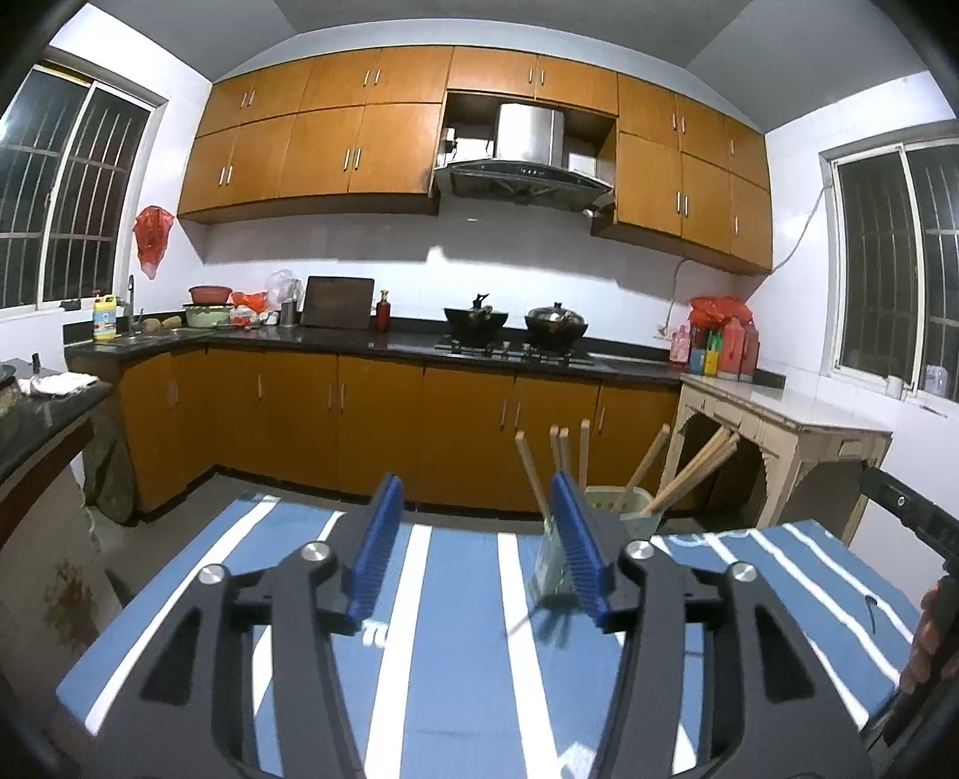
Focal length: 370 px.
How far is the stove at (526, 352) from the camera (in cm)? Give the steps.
Physical size: about 80.8 cm
Edges: (435, 345), (593, 358)
Size in the image = sqrt((593 - 435)^2 + (358 - 345)^2) = 159 px
Depth = focal length * physical size / size in the image = 370 * 80.8 / 159 = 188.0 cm
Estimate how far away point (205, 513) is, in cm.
131.4
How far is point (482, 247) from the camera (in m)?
1.999
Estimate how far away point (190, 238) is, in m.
1.741
